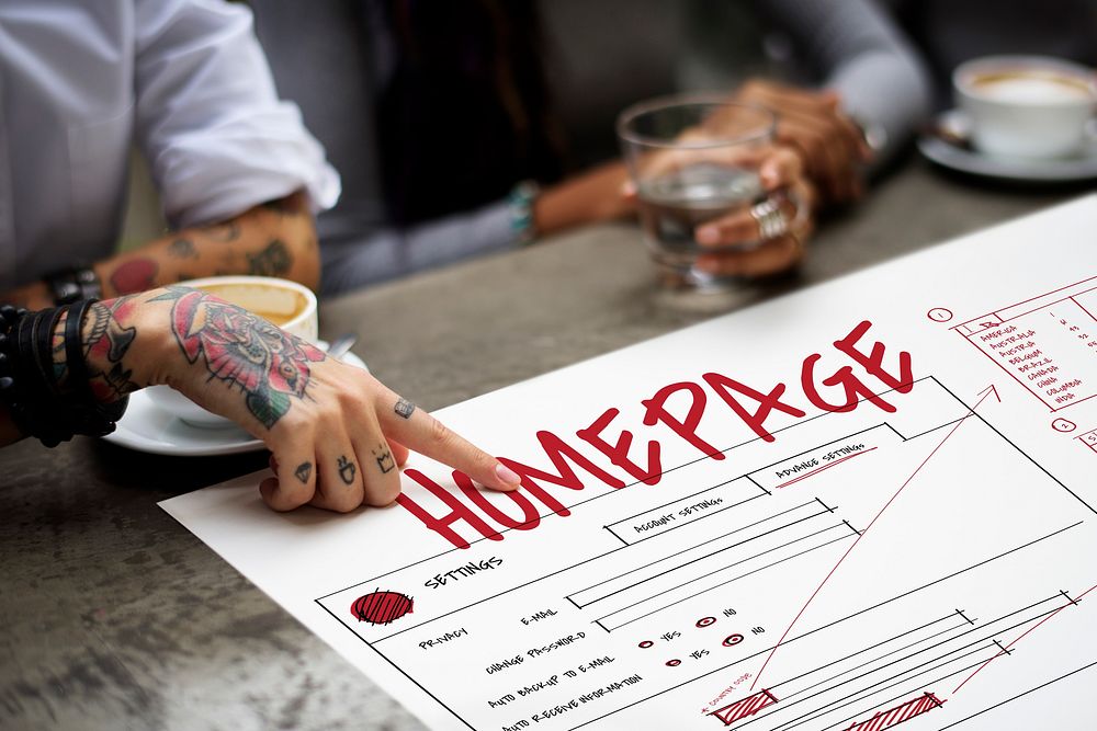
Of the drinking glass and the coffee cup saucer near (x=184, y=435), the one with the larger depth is the drinking glass.
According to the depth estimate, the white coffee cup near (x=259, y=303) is 77.8 cm from the camera.
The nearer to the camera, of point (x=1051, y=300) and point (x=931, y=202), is point (x=1051, y=300).
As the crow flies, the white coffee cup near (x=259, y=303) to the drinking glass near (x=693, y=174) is 25.4 cm.
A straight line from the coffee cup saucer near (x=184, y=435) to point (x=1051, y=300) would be 41.4 cm long.
